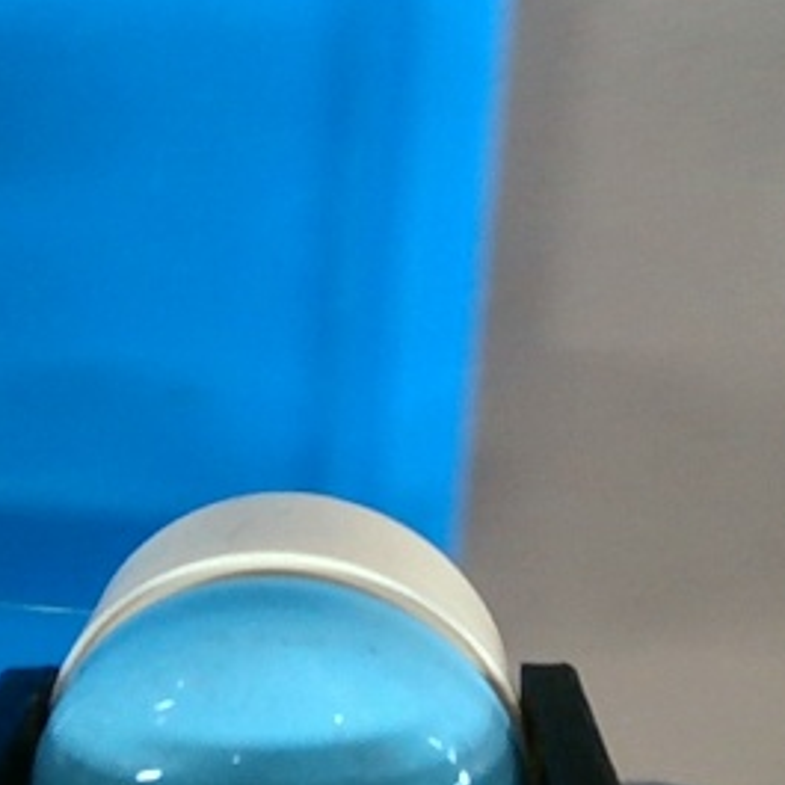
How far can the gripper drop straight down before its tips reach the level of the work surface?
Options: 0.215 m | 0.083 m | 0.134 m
0.083 m
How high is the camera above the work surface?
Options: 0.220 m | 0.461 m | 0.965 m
0.220 m
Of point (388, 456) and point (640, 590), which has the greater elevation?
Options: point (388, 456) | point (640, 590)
point (388, 456)
